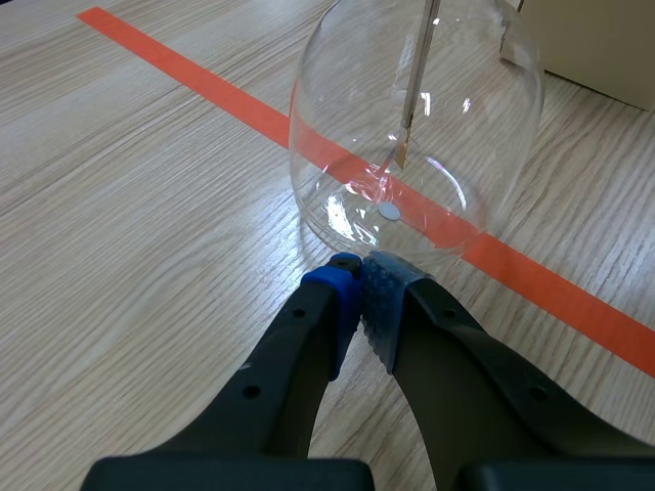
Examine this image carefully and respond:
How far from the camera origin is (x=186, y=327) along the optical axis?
165mm

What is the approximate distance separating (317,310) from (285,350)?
20 mm

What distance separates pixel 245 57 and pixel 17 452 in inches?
9.70

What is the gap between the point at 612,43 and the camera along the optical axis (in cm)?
22.6

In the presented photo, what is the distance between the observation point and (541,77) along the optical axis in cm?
24.6

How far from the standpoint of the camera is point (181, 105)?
0.24 metres

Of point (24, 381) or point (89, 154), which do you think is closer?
point (24, 381)

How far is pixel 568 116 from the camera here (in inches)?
9.28

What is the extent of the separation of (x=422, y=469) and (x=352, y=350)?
4.8 cm

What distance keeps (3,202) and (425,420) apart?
0.23 meters

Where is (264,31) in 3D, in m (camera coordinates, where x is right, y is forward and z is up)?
(-0.048, 0.288, 0.161)

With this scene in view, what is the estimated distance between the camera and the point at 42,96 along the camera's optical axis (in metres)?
0.25

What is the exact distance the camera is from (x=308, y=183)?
198 millimetres

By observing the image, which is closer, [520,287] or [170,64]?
[520,287]

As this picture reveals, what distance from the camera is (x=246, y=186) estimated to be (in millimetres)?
206

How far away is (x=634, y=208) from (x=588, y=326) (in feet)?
0.25

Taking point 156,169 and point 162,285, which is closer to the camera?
point 162,285

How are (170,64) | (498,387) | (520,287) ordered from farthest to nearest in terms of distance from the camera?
1. (170,64)
2. (520,287)
3. (498,387)

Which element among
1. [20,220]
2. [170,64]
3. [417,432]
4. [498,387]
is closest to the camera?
[498,387]

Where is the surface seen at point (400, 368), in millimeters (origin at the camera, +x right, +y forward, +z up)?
(23, 131, -37)

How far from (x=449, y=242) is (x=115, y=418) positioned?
0.499 ft

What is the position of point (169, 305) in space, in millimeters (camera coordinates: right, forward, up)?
(-69, 171, -22)

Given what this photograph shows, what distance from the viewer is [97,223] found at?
195 millimetres
